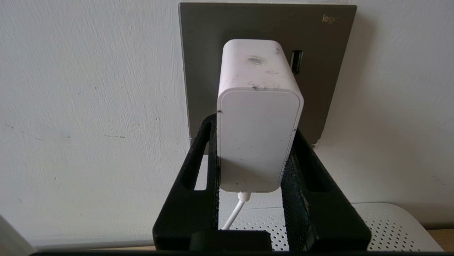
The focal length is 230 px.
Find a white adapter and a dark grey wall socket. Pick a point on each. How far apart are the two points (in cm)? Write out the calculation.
White adapter: pixel (260, 100), depth ≈ 8.3 cm
Dark grey wall socket: pixel (309, 27), depth ≈ 11.7 cm
Gap across the image ≈ 5.2 cm
Depth gap = 11.7 - 8.3 = 3.4 cm
Straight-line distance = √(gap across the image² + depth gap²) = √(5.2² + 3.4²) = 6.2 cm
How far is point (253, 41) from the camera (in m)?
0.116
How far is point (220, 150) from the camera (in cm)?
9.8
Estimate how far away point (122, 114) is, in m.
0.147
